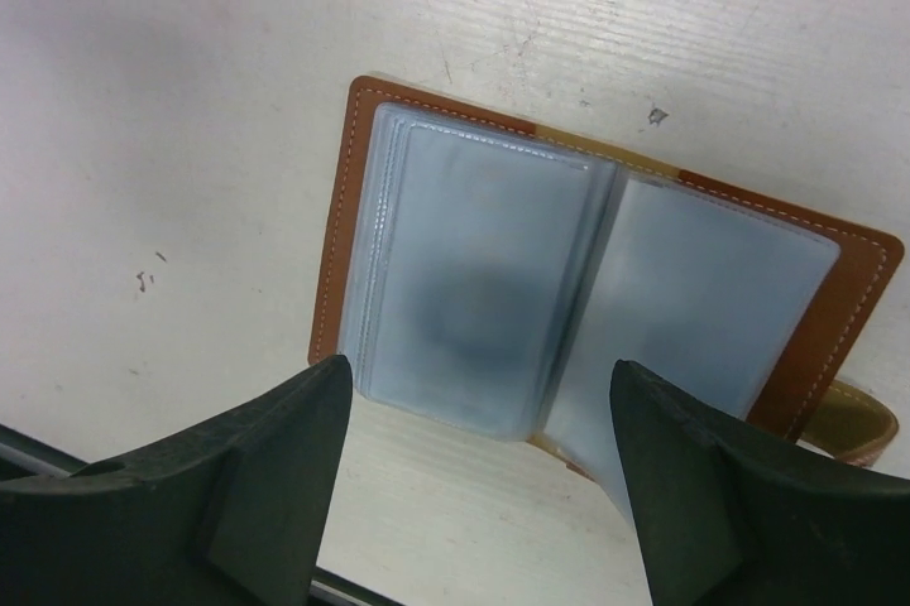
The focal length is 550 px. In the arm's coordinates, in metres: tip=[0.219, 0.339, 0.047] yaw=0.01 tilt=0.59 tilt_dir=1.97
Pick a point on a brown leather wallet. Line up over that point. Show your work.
Brown leather wallet: pixel (796, 390)
Going straight down, the gripper lands at: (500, 334)
Offset right in the image ≈ 0.090 m
Offset up in the image ≈ -0.012 m
Image right, in the arm's axes = (cos(yaw), sin(yaw)) = (cos(0.01), sin(0.01)) = (1.000, 0.010)
Image up, in the arm's axes = (-sin(yaw), cos(yaw)) = (-0.010, 1.000)
Move = offset right · image right + offset up · image up = 0.090 · (1.000, 0.010) + (-0.012) · (-0.010, 1.000) = (0.090, -0.011) m
Goal = tip + move = (0.219, 0.339) + (0.090, -0.011) = (0.309, 0.328) m
Distance to move = √(0.090² + (-0.011)²) = 0.091 m
Lined up before the move (within 0.02 m)? 0.091 ≥ 0.02, so no
